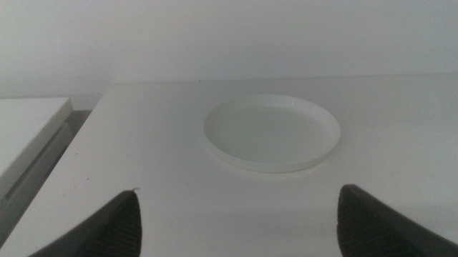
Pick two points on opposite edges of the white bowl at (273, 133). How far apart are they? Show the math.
Real span ≈ 17.9 cm
Edge pixels: (205, 133), (339, 133)
Span in the image = 339 − 205 = 134 px
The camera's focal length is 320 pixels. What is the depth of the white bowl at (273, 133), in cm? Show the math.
Distance = focal length × real span ÷ span in the image = 320 × 17.9 ÷ 134 = 42.7 cm
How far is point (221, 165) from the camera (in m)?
0.40
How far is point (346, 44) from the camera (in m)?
0.60
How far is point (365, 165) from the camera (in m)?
0.40
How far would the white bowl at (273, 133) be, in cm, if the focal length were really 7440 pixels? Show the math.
Distance = focal length × real span ÷ span in the image = 7440 × 17.9 ÷ 134 = 993.9 cm
